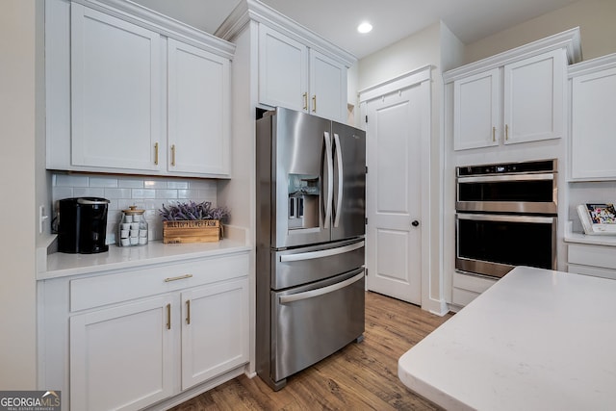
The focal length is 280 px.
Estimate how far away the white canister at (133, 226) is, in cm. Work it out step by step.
Edges: (133, 205), (133, 246)
True span ≈ 27.5 cm
Span in pixels = 246 - 205 = 41 px
Distance = focal length * true span / span in pixels = 280 * 27.5 / 41 = 187.8 cm
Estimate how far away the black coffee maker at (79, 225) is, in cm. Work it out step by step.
Edges: (83, 196), (83, 254)
True span ≈ 32.7 cm
Span in pixels = 254 - 196 = 58 px
Distance = focal length * true span / span in pixels = 280 * 32.7 / 58 = 157.9 cm
